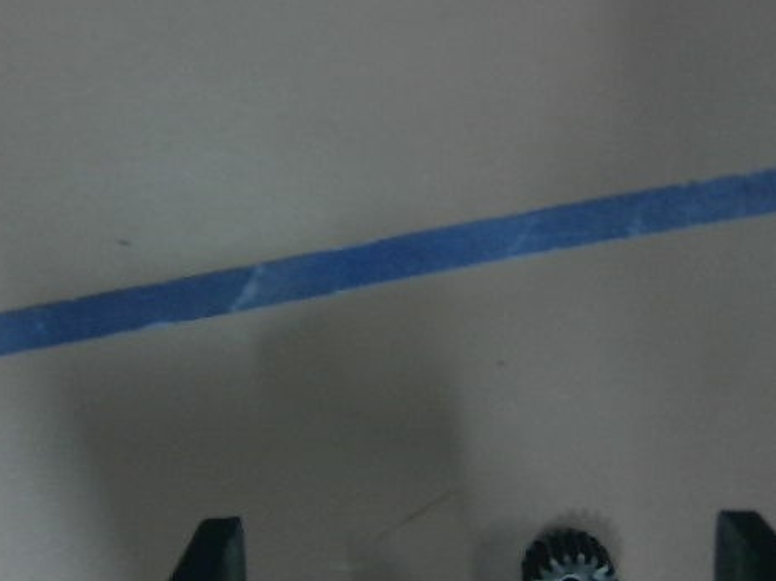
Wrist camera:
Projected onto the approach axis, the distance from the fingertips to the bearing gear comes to 21 mm.
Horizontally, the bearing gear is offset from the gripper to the right.
